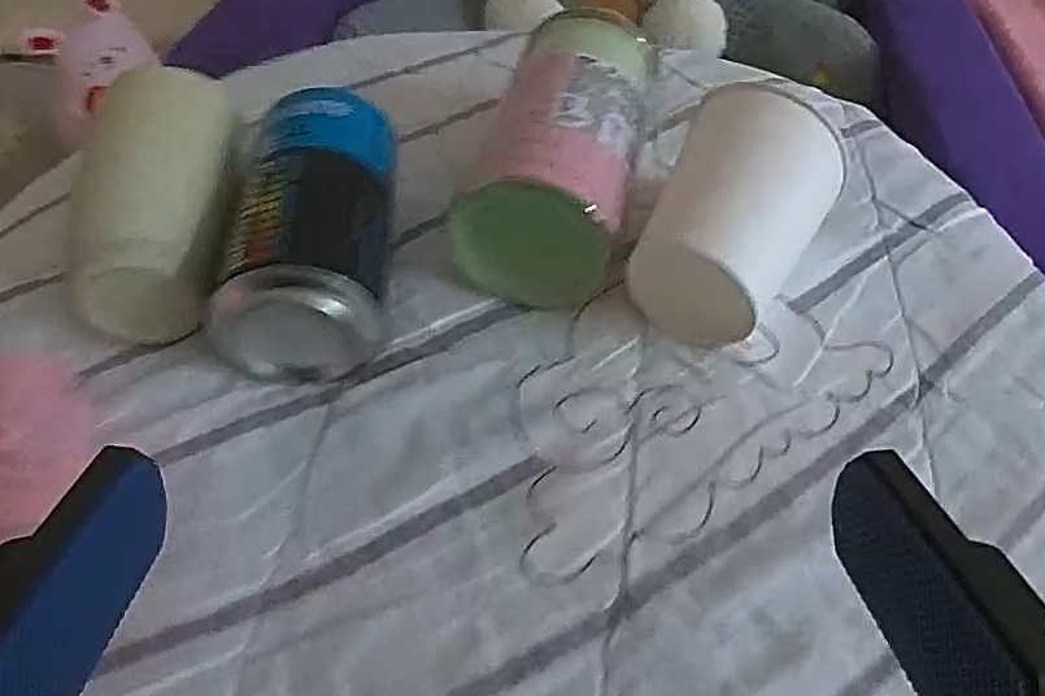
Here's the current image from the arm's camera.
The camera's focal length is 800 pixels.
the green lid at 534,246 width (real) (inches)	2.5
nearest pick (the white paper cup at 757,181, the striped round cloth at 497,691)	striped round cloth
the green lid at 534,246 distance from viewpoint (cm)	30.3
